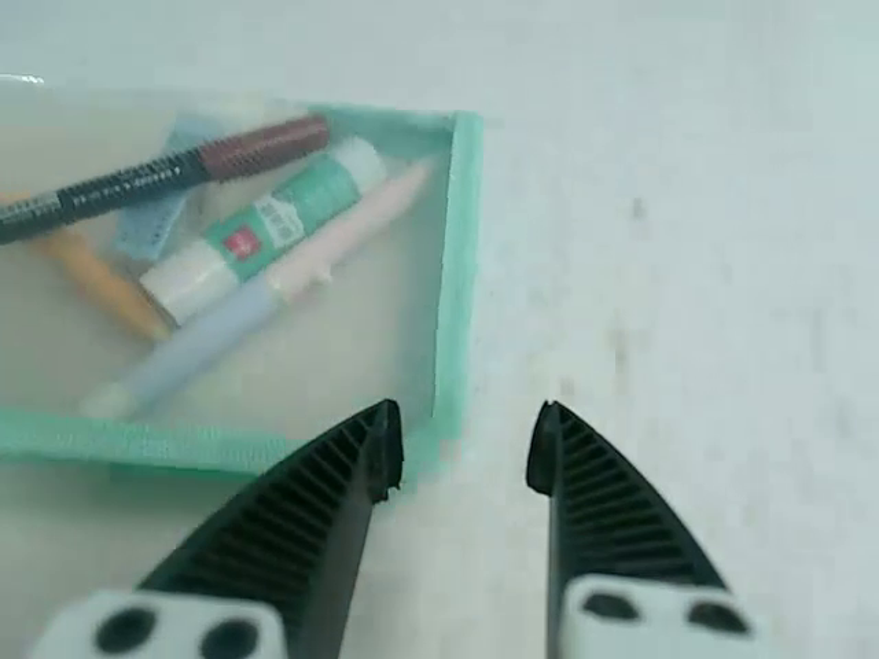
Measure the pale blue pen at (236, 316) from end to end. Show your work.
True size ≈ 14.3 cm
Opposite edges: (100, 418), (429, 172)
Size in pixels = sqrt((429 - 100)^2 + (418 - 172)^2) = 411 px
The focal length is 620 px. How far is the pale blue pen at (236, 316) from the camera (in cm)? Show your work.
Distance = focal length * true size / size in pixels = 620 * 14.3 / 411 = 21.6 cm
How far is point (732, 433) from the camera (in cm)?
21.4
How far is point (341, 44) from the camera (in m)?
0.28
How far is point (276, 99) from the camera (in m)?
0.26
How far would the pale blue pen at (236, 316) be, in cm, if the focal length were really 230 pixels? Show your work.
Distance = focal length * true size / size in pixels = 230 * 14.3 / 411 = 8.0 cm
